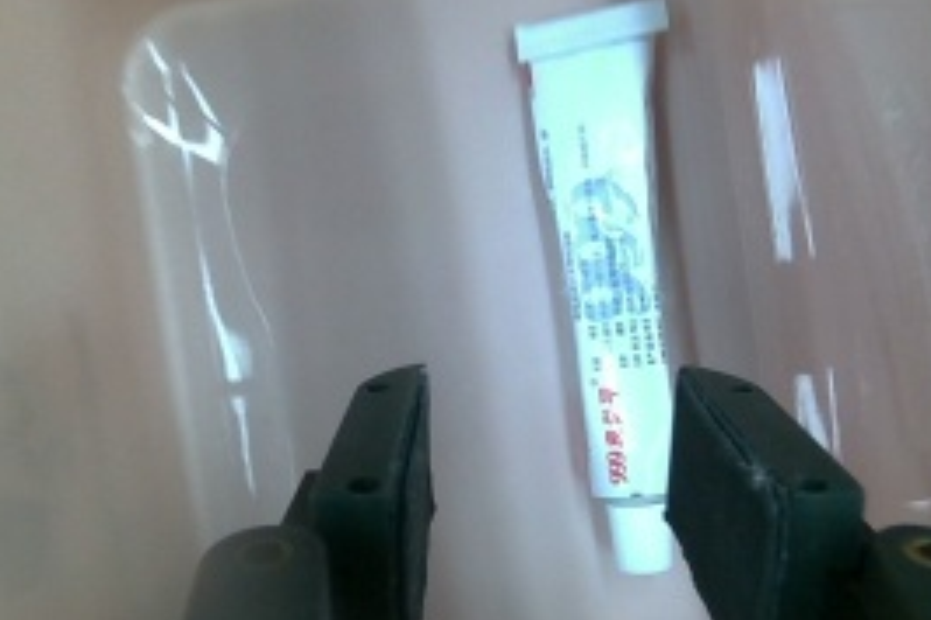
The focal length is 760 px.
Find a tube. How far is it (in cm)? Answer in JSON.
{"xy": [603, 310], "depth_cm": 17.3}
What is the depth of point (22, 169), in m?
0.192
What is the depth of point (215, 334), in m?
0.189
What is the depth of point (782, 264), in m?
0.181
